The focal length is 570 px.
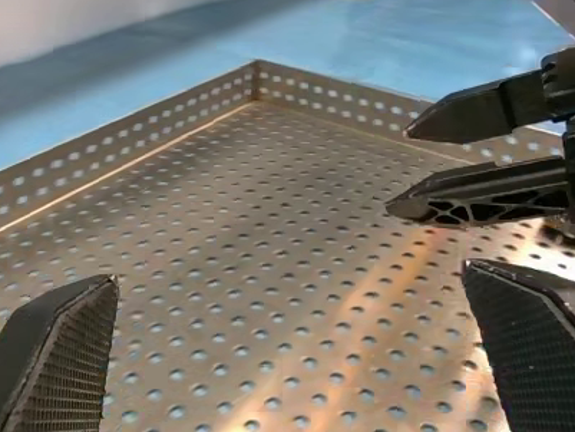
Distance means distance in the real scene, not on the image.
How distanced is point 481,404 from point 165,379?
0.140 m

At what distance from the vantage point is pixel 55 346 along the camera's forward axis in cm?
7.3

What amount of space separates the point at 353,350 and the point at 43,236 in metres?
0.202

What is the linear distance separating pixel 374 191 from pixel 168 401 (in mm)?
210

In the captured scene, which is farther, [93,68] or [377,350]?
[93,68]

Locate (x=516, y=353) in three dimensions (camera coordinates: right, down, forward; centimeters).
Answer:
(3.5, 2.2, 9.1)

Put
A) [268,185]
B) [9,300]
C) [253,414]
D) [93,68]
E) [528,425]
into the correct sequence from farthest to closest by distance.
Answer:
[93,68] > [268,185] > [9,300] > [253,414] > [528,425]

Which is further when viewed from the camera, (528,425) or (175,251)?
(175,251)

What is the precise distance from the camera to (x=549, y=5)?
0.207 m

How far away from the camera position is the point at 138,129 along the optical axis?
16.80 inches

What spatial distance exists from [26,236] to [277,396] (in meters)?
0.195

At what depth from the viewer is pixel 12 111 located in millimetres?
514

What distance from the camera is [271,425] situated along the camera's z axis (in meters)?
0.240

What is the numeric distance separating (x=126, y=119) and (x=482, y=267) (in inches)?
14.07

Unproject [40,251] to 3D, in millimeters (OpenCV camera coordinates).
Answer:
(-149, 22, 331)

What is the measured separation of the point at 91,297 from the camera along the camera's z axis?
0.090 meters

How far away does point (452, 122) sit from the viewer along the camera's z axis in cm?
31.1

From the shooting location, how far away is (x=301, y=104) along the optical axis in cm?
49.9

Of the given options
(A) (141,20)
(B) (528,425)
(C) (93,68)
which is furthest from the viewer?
(A) (141,20)

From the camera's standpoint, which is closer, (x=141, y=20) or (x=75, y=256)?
(x=75, y=256)

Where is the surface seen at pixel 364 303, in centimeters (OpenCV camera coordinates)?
(4.0, 4.7, 30.3)

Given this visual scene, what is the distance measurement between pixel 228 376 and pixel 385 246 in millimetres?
133

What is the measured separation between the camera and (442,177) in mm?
293
